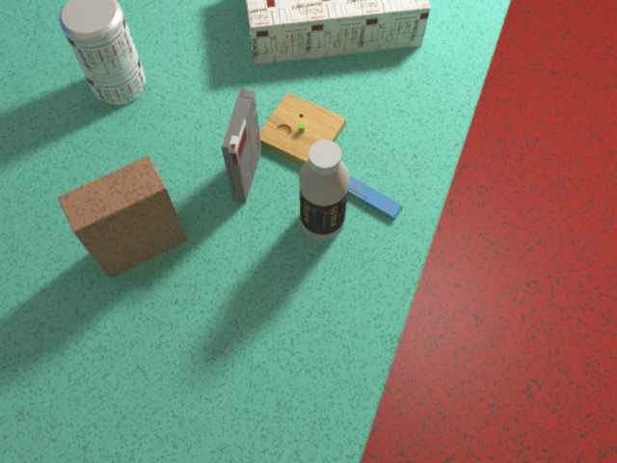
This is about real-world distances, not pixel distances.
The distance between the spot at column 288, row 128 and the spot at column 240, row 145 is 13.0 cm.
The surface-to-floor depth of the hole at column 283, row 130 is 0.4 cm.
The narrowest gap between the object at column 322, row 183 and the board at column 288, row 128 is 3.8 cm.
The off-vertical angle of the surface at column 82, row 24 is 90 degrees.
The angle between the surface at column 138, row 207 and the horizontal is 89 degrees.
